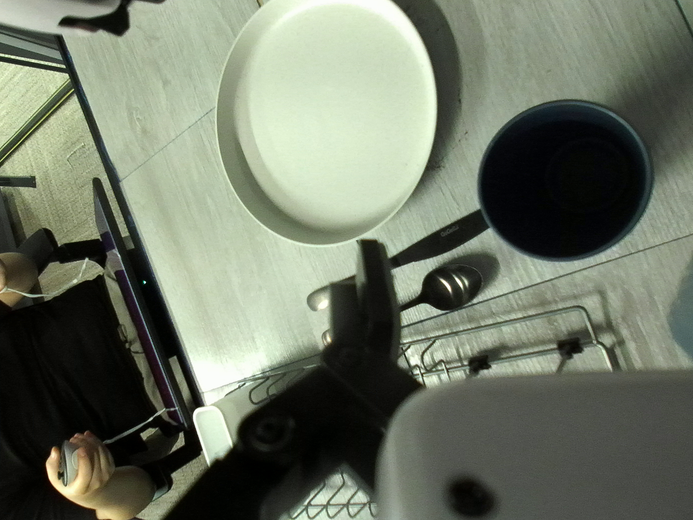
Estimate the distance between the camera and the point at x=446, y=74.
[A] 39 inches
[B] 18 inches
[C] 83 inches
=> B
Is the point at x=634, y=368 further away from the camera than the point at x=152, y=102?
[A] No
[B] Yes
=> A
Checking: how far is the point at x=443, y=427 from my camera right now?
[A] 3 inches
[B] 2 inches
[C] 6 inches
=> A
